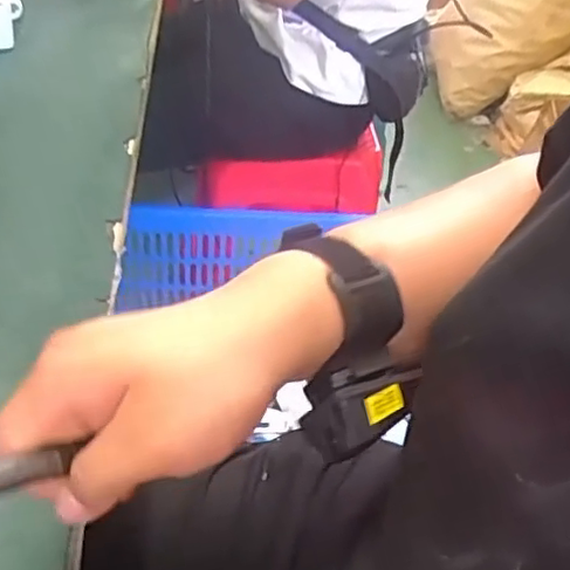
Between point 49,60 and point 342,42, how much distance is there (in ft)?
1.525

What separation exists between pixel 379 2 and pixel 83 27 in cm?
44.4

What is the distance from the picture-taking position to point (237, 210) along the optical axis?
3.703ft

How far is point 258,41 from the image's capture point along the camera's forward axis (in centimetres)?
110.0

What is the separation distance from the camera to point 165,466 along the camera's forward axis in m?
0.254

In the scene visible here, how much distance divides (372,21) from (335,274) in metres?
0.807

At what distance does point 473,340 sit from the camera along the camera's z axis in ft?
0.906

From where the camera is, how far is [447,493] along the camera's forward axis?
0.921 feet

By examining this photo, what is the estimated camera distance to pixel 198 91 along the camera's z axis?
101.8 cm

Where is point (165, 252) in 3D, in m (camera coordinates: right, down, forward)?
(-0.197, -0.046, 1.132)

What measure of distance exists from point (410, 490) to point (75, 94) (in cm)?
53.4

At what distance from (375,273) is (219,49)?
0.837 metres

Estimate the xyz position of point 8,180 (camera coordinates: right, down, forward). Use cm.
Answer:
(-23.7, -8.5, 59.6)

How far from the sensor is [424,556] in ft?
0.906

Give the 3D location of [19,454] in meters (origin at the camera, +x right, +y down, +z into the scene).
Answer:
(-0.105, 0.068, 0.261)

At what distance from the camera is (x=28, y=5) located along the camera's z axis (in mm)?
764

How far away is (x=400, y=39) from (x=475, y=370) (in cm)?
88.0

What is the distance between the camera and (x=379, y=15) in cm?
102.7
